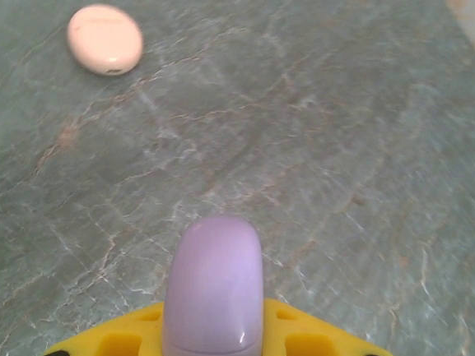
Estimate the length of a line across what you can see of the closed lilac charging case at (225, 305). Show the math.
Real size ≈ 1.9 cm
Edges: (164, 305), (262, 305)
Apparent size = 262 − 164 = 98 px
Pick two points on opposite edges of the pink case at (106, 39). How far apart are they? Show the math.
Real size ≈ 4.9 cm
Edges: (67, 39), (142, 39)
Apparent size = 142 − 67 = 75 px
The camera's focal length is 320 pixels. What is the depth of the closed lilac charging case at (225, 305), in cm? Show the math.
Distance from the camera = focal length × real size / apparent size = 320 × 1.9 / 98 = 6.2 cm
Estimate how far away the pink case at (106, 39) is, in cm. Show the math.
Distance from the camera = focal length × real size / apparent size = 320 × 4.9 / 75 = 20.9 cm
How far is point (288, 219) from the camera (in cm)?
25.0
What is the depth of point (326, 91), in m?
0.311
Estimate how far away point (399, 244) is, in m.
0.286
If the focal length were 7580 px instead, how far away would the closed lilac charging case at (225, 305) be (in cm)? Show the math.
Distance from the camera = focal length × real size / apparent size = 7580 × 1.9 / 98 = 147.0 cm
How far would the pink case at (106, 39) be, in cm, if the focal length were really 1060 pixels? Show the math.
Distance from the camera = focal length × real size / apparent size = 1060 × 4.9 / 75 = 69.3 cm
